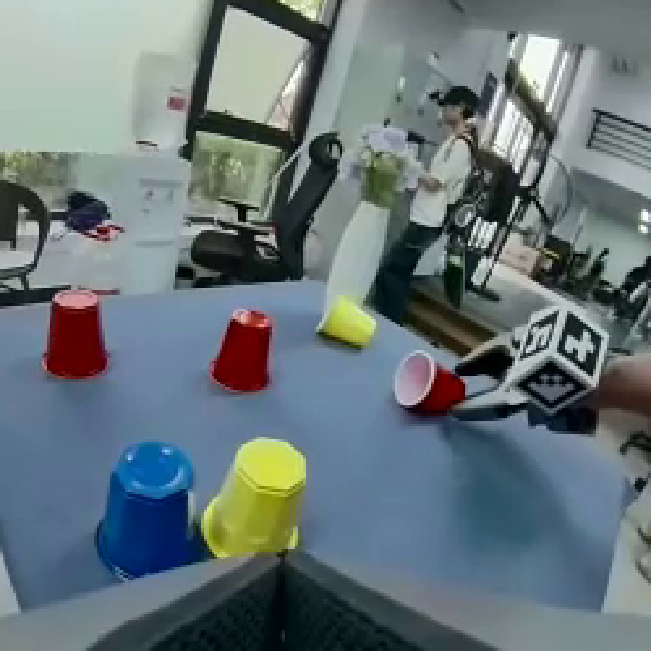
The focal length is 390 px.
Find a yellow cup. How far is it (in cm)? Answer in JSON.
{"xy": [252, 516], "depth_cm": 25.2}
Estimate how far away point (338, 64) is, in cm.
241.7
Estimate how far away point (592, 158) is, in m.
4.874
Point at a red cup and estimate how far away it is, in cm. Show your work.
Location: (241, 362)
Edge pixels: (237, 391), (243, 310)
Apparent size = sqrt((243 - 237)^2 + (391 - 310)^2) = 81 px
Actual size: about 9.3 cm
Depth = focal length * actual size / apparent size = 390 * 9.3 / 81 = 44.8 cm
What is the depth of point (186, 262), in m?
2.216
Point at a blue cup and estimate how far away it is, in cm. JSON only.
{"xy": [147, 521], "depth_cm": 21.8}
